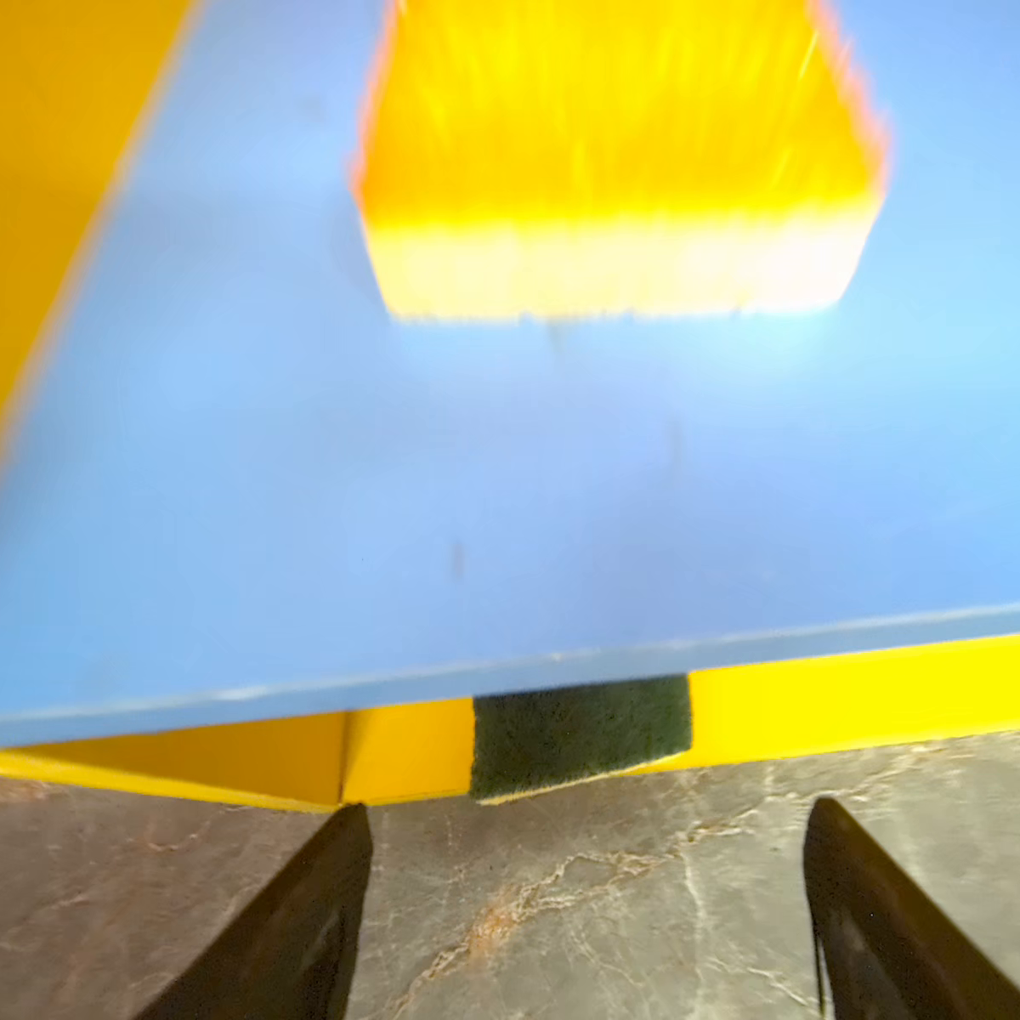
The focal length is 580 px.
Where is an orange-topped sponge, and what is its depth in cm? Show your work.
Location: (618, 157)
Edges: (362, 159), (882, 159)
Apparent span = 882 - 362 = 520 px
Actual span ≈ 7.0 cm
Depth = focal length · actual span / apparent span = 580 · 7.0 / 520 = 7.8 cm
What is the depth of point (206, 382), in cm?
8.3
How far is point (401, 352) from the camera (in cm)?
8.6
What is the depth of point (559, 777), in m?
0.164
